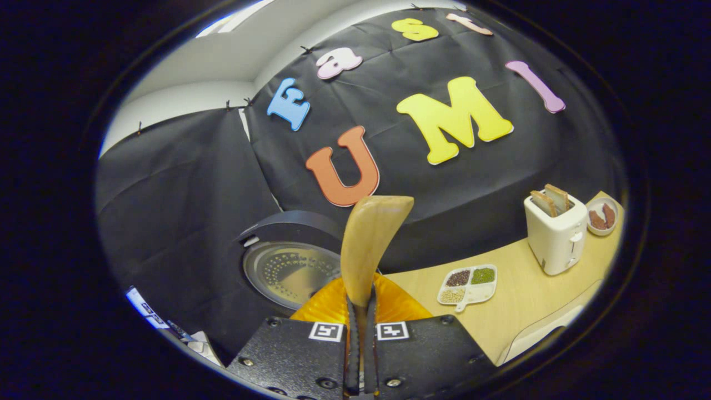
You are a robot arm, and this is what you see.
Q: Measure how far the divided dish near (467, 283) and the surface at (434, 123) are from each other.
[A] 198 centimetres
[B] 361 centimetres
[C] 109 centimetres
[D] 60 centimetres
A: D
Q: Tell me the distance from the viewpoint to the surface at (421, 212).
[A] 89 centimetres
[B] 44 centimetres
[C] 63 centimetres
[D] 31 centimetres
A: C
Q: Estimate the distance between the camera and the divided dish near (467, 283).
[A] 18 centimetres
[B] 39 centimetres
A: B
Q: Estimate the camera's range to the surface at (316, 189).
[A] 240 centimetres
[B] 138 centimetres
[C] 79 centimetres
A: C
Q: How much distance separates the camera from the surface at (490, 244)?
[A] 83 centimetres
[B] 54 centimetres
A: B
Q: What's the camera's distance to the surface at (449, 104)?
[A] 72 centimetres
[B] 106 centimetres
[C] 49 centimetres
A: C
